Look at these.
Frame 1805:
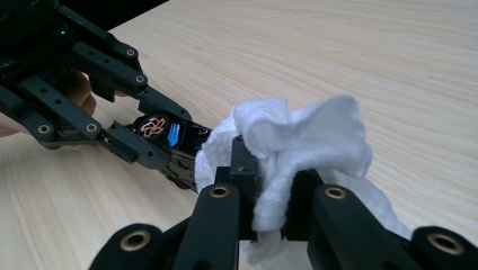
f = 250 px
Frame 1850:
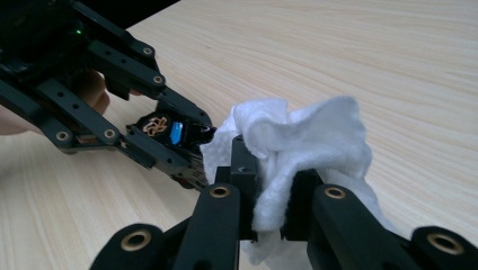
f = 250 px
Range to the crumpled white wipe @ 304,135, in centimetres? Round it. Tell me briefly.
I'd estimate 9 centimetres.
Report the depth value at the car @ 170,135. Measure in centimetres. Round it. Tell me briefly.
Around 15 centimetres.
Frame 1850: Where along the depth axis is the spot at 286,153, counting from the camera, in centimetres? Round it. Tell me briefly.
Somewhere near 8 centimetres.
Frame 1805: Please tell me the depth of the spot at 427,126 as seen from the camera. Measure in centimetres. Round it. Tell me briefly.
It's roughly 19 centimetres from the lens.
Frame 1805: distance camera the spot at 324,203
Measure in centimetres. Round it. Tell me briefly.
Looks like 6 centimetres.
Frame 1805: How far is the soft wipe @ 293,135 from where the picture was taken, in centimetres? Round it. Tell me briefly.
9 centimetres.
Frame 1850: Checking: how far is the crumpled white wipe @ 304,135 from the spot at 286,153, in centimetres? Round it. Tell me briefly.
approx 1 centimetre
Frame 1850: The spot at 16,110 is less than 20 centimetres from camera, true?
Yes.
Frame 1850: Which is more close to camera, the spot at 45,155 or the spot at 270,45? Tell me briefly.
The spot at 45,155, I think.
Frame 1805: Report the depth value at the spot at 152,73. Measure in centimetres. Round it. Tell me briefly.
Around 32 centimetres.
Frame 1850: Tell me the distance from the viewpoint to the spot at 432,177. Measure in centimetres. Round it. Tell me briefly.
Depth: 16 centimetres.
